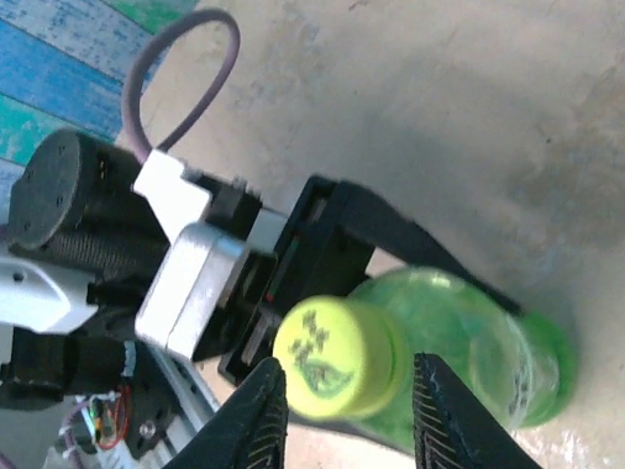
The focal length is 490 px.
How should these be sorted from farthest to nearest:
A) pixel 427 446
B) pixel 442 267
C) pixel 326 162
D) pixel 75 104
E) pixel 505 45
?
pixel 75 104 → pixel 326 162 → pixel 505 45 → pixel 442 267 → pixel 427 446

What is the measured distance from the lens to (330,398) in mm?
117

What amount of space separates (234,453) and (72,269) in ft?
0.769

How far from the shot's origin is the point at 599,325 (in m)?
0.275

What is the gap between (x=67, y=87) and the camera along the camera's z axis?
2.100 ft

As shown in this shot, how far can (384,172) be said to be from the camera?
389 millimetres

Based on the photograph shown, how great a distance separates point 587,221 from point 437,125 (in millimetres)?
133

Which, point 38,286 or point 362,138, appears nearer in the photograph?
point 38,286

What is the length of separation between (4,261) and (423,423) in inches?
9.46

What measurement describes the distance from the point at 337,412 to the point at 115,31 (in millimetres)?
662

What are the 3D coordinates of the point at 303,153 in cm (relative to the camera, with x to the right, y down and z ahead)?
(-0.8, -7.5, 44.7)

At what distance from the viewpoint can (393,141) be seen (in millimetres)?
391

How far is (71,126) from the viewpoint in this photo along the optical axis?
672 mm

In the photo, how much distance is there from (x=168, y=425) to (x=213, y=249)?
0.371 meters

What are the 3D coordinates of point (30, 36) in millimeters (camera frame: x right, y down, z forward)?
(-336, -237, 584)

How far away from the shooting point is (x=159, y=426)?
1.519ft

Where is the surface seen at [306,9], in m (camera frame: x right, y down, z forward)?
(-0.006, -0.233, 0.491)

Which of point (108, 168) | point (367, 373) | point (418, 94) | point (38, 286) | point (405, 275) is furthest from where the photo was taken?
point (418, 94)

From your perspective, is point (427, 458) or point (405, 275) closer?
point (427, 458)

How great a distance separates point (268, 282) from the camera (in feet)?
0.674

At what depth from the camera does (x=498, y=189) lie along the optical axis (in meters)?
0.329

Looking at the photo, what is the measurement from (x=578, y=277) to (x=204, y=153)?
1.279 ft

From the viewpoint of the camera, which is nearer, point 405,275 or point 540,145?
point 405,275
